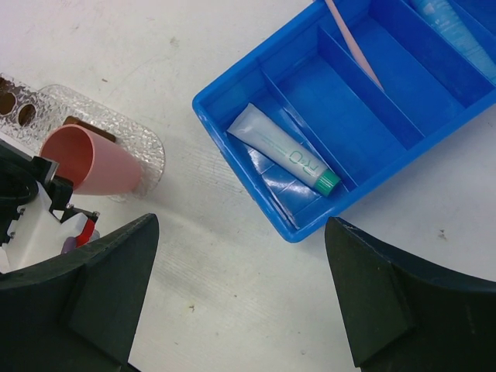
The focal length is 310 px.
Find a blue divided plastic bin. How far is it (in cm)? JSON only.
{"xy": [302, 77], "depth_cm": 40.4}
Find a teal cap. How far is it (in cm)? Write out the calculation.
Pixel: (328, 180)
Edges: (319, 191), (334, 173)
Size in pixels = sqrt((334 - 319)^2 + (191 - 173)^2) = 23 px
Real size: about 2.6 cm
Depth = focal length * real size / size in pixels = 310 * 2.6 / 23 = 35.0 cm
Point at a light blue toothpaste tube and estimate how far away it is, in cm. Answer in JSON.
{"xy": [438, 13], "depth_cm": 34.8}
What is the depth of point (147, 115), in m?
0.456
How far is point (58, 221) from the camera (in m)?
0.213
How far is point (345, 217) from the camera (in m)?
0.365
